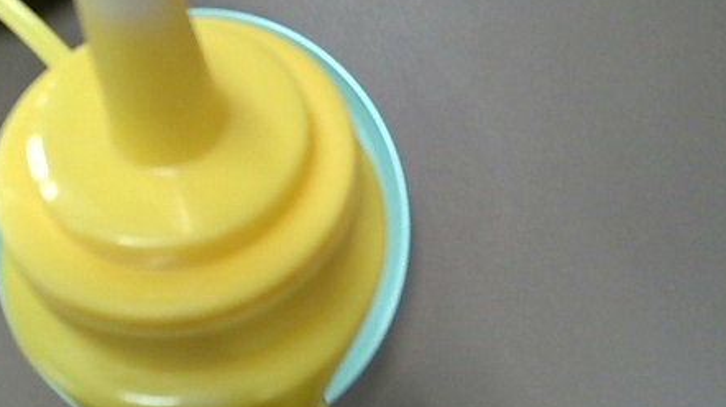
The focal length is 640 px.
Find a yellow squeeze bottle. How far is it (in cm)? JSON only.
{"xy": [189, 217], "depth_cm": 5.8}
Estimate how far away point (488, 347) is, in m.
0.284
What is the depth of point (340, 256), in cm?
6.7
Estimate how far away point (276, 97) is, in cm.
6.4
